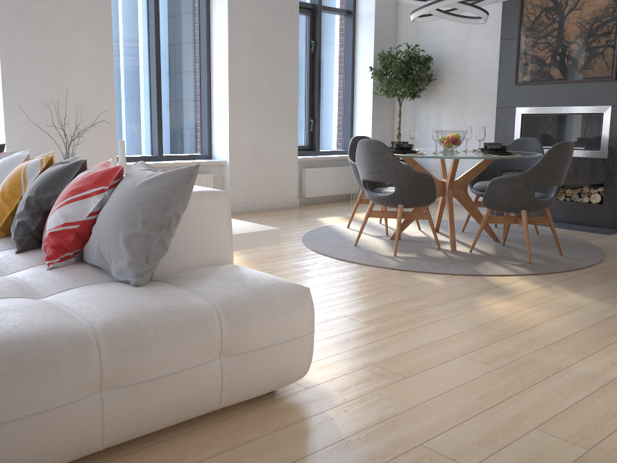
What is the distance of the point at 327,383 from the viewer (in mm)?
2409

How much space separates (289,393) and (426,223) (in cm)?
429

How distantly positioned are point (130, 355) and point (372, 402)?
0.91 m

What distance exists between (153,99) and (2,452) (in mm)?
5336

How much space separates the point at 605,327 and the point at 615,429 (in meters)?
1.16

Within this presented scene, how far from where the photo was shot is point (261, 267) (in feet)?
14.2

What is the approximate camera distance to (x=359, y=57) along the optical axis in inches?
324

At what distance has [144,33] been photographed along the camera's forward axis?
6359mm

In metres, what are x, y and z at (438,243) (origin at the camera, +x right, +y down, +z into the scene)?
(1.06, 0.10, 5.02)

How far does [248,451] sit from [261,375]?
0.30 m

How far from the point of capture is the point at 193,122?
22.6 ft

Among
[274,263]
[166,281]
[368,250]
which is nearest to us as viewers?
[166,281]

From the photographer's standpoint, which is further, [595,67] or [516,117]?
[516,117]

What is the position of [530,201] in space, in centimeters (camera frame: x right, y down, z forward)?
(162, -22, 452)

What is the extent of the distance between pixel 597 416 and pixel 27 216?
2416 millimetres

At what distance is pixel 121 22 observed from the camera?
6180mm

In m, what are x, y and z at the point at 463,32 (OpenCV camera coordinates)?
(1.89, -2.42, 7.53)

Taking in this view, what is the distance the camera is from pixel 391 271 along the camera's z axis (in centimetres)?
428

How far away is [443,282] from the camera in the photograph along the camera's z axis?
3980 millimetres

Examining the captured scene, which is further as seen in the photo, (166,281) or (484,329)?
(484,329)

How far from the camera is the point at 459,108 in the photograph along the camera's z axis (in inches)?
302

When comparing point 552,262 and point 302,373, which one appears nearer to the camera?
point 302,373

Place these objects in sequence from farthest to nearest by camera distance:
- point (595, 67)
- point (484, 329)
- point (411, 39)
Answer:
point (411, 39), point (595, 67), point (484, 329)
